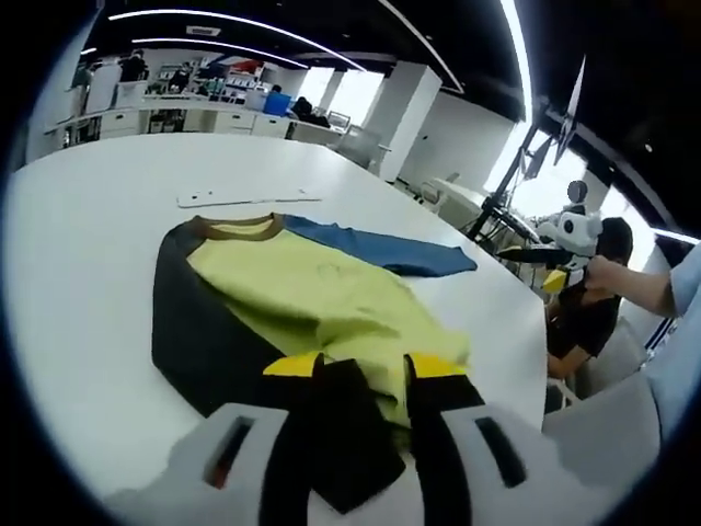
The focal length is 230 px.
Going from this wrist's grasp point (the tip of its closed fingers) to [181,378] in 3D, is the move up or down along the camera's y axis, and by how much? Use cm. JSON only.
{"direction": "down", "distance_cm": 3.6}

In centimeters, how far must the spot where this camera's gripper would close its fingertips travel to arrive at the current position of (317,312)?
5.6

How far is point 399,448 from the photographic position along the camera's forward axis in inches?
5.20

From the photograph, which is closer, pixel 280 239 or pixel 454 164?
pixel 280 239

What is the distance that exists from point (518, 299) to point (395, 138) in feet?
13.279

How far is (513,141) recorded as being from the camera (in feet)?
11.383

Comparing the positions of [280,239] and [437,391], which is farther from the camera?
[280,239]

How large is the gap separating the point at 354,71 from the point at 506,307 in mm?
6438

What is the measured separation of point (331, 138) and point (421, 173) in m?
2.683

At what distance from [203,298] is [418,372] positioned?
176 millimetres

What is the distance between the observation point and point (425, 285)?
0.361 meters

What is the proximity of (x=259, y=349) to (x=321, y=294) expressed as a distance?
0.091m

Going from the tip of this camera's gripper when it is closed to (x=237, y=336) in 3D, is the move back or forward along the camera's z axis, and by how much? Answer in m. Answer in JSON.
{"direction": "forward", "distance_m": 0.030}

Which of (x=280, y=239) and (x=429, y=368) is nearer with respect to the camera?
(x=429, y=368)

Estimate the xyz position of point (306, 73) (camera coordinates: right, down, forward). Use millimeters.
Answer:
(-1705, -5627, 5300)

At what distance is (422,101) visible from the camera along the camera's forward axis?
3.542 meters

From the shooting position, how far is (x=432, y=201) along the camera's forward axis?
3.038 meters

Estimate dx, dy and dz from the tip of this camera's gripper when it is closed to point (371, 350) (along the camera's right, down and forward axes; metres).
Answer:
(0.010, 0.020, 0.041)

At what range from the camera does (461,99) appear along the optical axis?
3812 millimetres

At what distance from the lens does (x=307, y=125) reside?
2346mm

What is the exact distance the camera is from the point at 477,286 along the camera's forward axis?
1.443ft

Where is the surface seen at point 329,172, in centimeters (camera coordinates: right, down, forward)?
(-10.1, -26.4, 68.4)

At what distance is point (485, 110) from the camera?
3597 mm

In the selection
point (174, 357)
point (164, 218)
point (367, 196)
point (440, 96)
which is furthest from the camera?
point (440, 96)

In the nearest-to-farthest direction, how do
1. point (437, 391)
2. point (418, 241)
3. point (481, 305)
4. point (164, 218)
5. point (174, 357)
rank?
point (437, 391), point (174, 357), point (164, 218), point (481, 305), point (418, 241)

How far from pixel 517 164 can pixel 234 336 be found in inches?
41.03

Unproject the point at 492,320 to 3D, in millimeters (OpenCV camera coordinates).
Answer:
(232, 112, 353)
